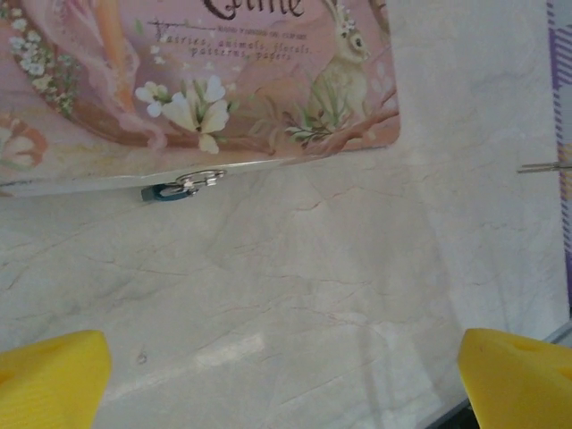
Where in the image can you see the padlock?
(172, 189)

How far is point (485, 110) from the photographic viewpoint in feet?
1.332

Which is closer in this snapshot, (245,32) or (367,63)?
(245,32)

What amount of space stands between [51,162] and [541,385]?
14.4 centimetres

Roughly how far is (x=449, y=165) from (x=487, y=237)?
0.107 metres

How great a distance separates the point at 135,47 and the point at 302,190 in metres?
0.164

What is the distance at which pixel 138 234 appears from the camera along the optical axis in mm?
209

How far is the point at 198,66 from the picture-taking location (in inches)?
5.62

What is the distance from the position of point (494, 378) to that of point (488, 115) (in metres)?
0.413

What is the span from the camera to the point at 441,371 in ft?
1.176

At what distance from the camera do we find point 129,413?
20.5 centimetres

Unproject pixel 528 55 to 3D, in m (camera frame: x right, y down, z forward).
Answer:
(0.329, -0.212, 0.461)

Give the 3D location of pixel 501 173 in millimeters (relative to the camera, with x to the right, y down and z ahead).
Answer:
(269, -51, 424)

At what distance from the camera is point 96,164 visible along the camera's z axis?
0.402ft

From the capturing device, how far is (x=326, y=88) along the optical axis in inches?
6.93

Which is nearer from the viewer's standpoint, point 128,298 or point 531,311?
point 128,298

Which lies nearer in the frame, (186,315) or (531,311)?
(186,315)

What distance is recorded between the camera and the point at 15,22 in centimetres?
11.1
